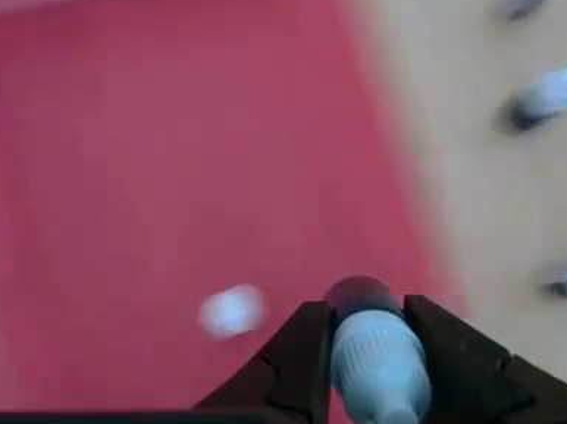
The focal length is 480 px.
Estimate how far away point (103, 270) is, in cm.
21.6
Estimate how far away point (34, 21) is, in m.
0.23
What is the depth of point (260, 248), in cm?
22.6
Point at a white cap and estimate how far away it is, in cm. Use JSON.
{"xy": [379, 368], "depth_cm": 7.8}
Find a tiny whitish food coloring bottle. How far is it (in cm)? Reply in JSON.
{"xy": [561, 88], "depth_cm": 21.2}
